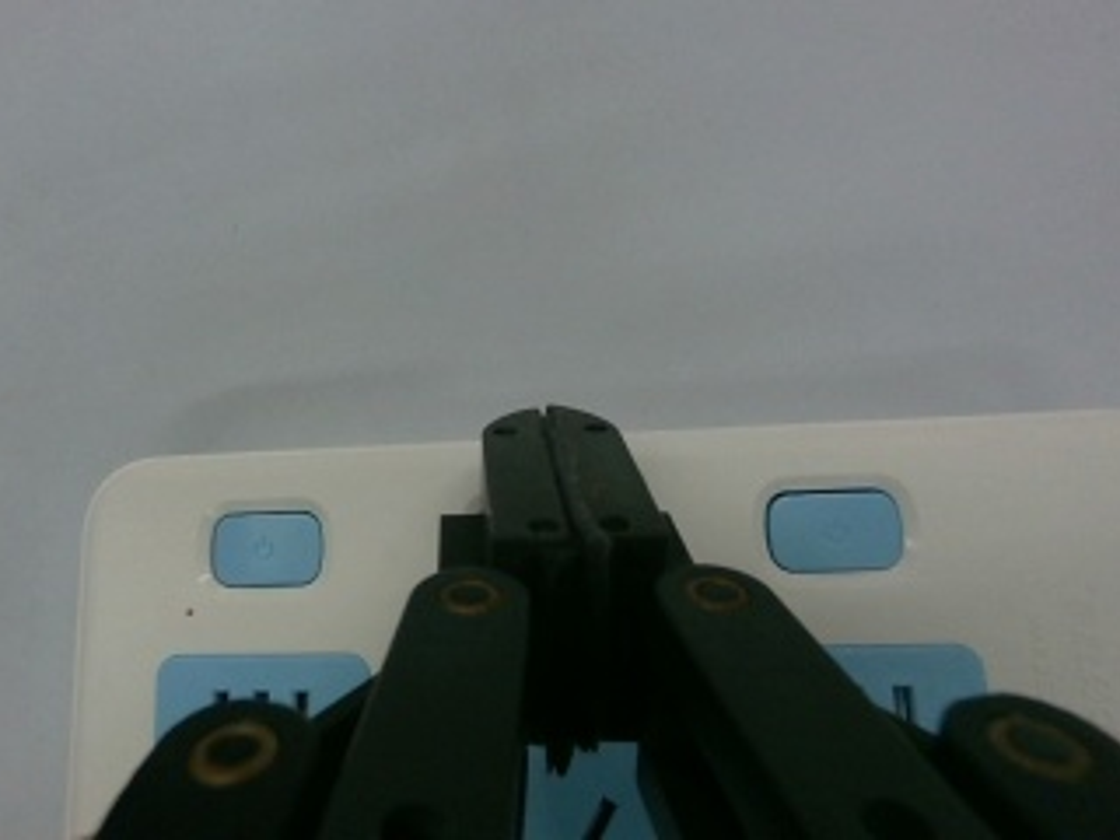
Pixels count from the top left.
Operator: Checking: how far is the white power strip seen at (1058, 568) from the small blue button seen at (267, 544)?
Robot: 112 mm
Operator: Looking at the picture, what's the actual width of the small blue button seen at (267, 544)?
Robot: 11 mm
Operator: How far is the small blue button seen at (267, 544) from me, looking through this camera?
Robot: 118 mm
